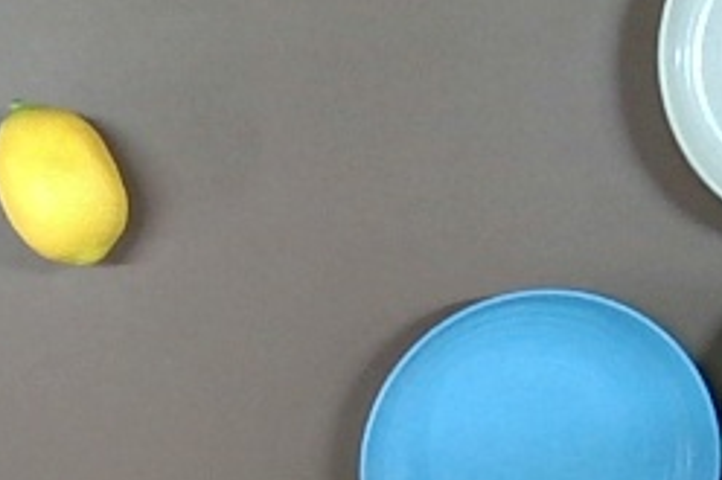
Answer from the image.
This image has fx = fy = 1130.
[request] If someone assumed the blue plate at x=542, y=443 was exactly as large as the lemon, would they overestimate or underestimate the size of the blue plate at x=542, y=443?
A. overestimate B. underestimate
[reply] B.
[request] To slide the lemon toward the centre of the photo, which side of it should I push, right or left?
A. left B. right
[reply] A.
